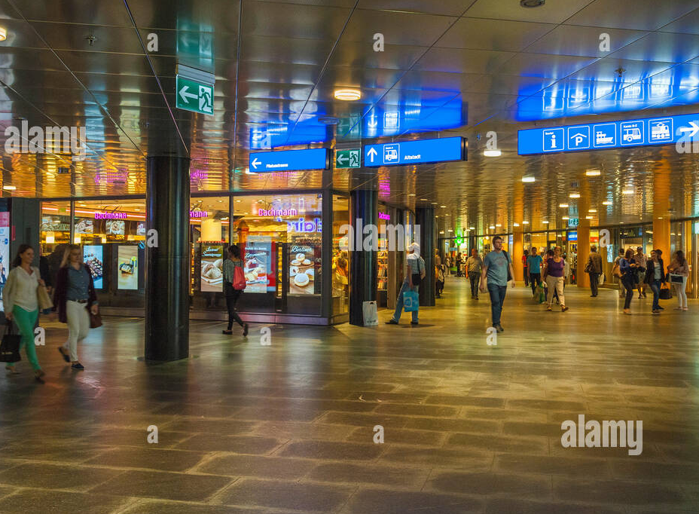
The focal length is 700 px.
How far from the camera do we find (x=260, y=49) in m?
6.79

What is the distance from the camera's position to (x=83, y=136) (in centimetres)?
1114

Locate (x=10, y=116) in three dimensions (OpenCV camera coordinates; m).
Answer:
(-4.55, -1.88, 9.72)

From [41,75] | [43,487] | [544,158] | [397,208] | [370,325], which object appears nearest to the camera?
[43,487]

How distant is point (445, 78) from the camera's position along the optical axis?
25.6 feet

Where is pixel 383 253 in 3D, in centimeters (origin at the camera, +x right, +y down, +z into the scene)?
(108, -10, 2200)

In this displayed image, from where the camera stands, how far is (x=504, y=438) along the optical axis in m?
5.82

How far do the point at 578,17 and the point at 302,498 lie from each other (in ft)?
14.5

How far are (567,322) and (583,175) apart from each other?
362 cm

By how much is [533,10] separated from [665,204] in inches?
794

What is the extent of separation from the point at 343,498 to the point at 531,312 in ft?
56.6

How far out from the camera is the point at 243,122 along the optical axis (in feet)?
33.1

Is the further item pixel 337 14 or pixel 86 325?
pixel 86 325

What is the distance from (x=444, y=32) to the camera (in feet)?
20.6

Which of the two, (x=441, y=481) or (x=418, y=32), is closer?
(x=441, y=481)

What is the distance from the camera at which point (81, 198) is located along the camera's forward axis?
2116cm

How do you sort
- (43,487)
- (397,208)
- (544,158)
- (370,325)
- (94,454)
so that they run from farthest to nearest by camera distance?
1. (397,208)
2. (370,325)
3. (544,158)
4. (94,454)
5. (43,487)

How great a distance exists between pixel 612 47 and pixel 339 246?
1131 cm

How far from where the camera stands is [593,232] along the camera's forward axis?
138 ft

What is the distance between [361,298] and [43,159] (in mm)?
7386

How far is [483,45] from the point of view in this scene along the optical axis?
262 inches

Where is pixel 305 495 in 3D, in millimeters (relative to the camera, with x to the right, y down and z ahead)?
(-275, 1498, 4402)

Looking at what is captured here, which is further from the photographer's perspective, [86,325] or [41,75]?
[86,325]
